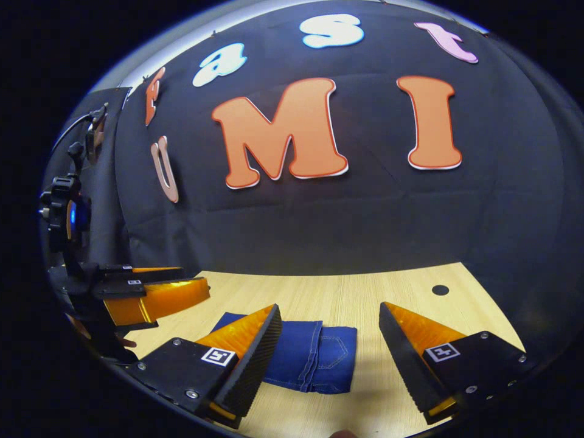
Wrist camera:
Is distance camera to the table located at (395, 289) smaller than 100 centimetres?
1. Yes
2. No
1. Yes
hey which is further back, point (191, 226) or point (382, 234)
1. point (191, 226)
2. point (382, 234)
1. point (191, 226)
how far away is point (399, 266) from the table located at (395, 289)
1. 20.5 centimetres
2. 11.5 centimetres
2. 11.5 centimetres
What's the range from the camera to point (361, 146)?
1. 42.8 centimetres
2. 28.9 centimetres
1. 42.8 centimetres
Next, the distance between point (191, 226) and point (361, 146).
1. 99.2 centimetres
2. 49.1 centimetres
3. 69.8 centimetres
3. 69.8 centimetres
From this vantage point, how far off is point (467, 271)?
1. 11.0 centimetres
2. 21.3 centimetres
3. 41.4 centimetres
3. 41.4 centimetres
